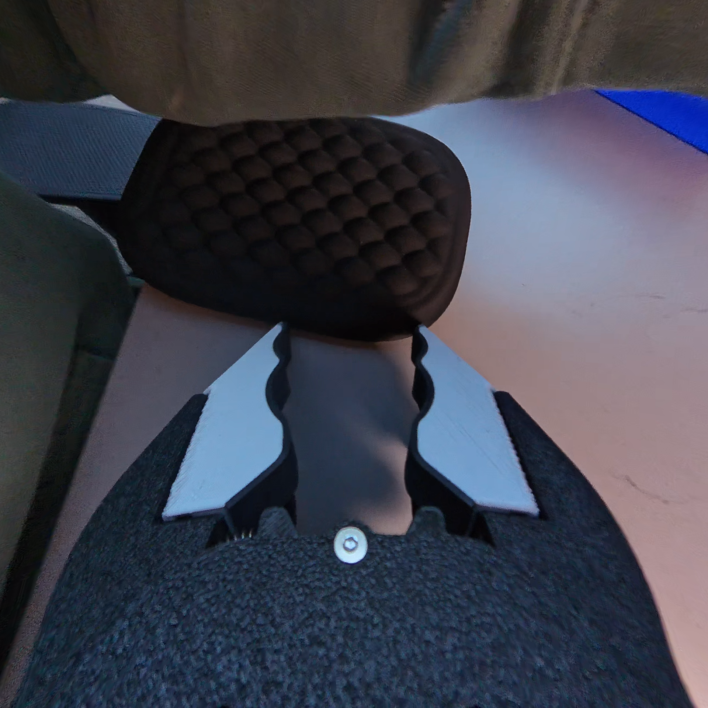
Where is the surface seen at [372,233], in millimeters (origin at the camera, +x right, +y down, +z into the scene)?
(9, -60, 149)

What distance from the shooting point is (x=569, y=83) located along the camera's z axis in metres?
0.091

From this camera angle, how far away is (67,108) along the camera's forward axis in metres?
0.262

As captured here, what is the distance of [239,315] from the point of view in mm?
153

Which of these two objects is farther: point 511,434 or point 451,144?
point 451,144

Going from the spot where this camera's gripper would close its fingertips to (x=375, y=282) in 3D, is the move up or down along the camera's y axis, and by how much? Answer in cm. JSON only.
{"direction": "up", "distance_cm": 2.0}

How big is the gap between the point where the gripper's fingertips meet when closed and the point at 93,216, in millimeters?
278

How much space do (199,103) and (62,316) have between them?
119 millimetres

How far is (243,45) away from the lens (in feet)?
0.290

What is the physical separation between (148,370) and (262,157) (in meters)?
0.128

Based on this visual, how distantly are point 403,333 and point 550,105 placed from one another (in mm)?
189

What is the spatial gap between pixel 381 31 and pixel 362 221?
2.84 inches

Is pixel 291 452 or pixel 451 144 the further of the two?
pixel 451 144

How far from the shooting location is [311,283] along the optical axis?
14.3 cm

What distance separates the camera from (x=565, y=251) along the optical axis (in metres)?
0.172

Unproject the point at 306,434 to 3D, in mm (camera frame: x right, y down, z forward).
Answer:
(-24, 40, 148)

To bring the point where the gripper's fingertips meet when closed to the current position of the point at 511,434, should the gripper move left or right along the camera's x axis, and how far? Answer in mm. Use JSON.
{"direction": "right", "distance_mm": 41}

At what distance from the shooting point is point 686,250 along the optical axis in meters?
0.173

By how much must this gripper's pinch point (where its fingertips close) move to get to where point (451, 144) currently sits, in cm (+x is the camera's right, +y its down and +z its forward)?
(6.1, -11.7, 3.4)

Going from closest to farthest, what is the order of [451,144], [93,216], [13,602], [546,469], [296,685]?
[296,685] < [546,469] < [13,602] < [451,144] < [93,216]

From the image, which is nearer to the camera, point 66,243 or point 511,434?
point 511,434

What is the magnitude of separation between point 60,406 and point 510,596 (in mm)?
194

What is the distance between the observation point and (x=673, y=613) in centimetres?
13.3

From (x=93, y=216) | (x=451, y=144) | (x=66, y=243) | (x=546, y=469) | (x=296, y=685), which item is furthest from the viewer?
(x=93, y=216)

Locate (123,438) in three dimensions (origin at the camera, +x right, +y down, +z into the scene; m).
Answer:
(-0.114, 0.042, 0.147)

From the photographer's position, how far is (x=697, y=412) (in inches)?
6.02

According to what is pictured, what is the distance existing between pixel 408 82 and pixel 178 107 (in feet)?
0.285
